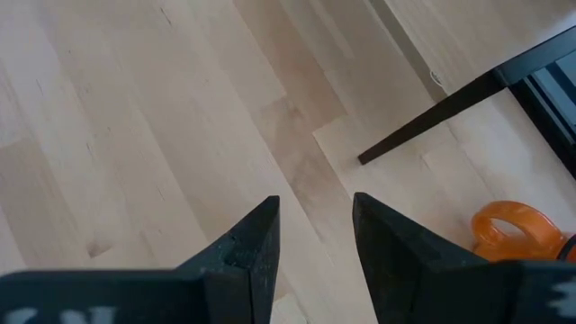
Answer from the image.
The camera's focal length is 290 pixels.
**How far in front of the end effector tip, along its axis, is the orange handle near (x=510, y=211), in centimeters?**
12.2 cm

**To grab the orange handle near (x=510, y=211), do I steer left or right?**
right

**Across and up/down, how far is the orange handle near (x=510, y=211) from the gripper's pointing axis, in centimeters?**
18.0 cm to the right and 7.2 cm down

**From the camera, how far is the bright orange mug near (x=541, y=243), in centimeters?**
23.7 cm

